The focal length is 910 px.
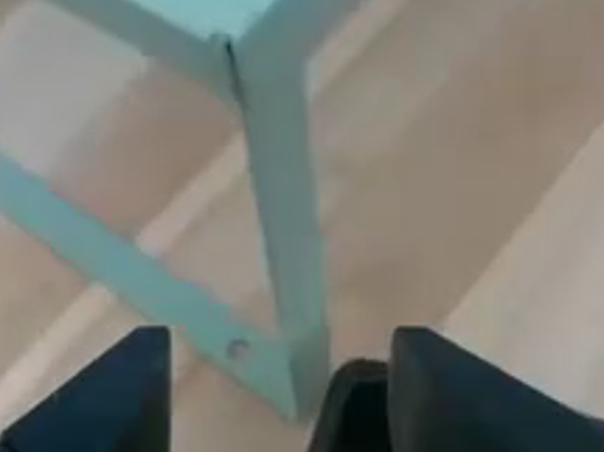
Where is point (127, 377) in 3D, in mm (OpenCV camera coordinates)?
(-17, 15, 88)

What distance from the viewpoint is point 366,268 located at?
27.6cm

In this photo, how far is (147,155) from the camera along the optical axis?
30.6cm

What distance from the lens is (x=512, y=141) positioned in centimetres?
29.5

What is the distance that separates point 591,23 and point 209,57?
222mm

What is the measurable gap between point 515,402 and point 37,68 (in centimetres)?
28.4

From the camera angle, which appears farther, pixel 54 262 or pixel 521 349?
pixel 54 262

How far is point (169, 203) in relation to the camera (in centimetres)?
29.6

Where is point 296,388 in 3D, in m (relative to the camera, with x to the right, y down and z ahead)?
(-0.002, 0.041, 0.232)

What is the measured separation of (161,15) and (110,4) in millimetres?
12

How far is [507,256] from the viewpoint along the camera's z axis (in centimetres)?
27.4

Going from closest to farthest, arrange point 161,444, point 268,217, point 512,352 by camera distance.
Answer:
point 161,444, point 268,217, point 512,352

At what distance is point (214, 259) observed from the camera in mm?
283

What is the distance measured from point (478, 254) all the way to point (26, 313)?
13.9cm

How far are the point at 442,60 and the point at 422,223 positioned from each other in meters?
0.065

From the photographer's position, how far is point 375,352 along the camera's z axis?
0.262 meters

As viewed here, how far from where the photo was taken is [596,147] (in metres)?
0.291

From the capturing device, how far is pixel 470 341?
26.1 centimetres

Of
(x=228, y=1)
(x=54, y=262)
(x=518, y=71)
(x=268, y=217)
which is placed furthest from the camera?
(x=518, y=71)

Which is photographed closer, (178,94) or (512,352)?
(512,352)

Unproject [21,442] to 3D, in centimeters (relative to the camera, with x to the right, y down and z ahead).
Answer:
(-2.3, 1.8, 7.2)

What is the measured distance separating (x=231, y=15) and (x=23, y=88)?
0.224m
